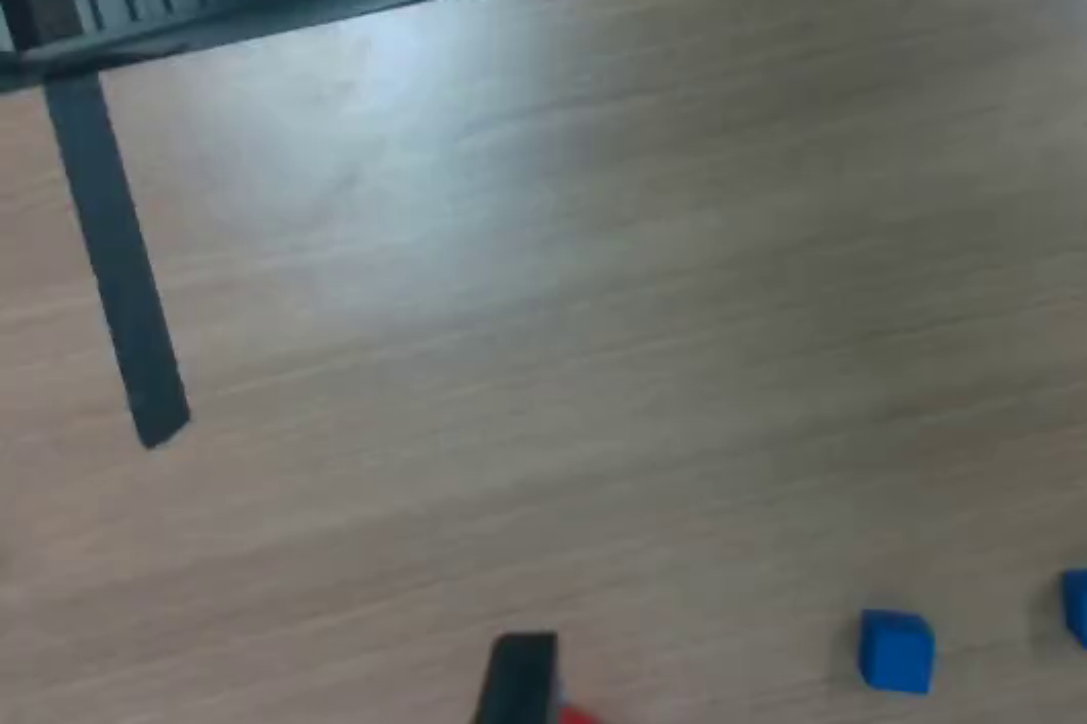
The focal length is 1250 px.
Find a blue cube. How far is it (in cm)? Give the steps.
Position in the image: (895, 657)
Edge pixels: (861, 648), (934, 655)
Size in the image = sqrt((934 - 861)**2 + (655 - 648)**2) = 73 px
Physical size ~ 3.0 cm
Distance from the camera = focal length * physical size / size in the image = 1250 * 3.0 / 73 = 51.4 cm
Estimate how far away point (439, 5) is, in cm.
52.5
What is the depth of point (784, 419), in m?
0.545
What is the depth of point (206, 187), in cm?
52.8
